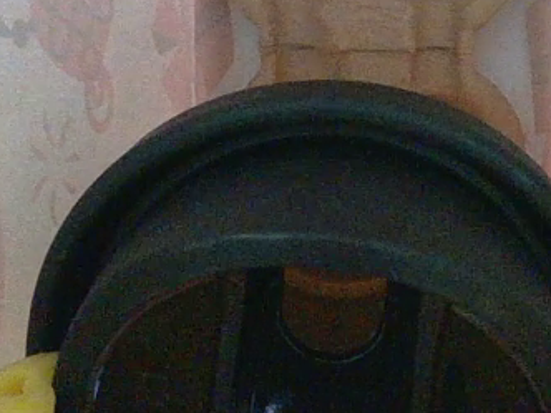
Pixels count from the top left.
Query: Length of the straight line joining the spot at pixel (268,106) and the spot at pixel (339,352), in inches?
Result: 1.4
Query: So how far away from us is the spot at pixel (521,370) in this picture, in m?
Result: 0.069
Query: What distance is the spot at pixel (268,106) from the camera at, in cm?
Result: 8.0
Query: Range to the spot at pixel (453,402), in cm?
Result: 7.7
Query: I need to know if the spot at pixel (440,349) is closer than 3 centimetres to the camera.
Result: no
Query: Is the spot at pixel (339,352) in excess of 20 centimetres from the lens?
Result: no
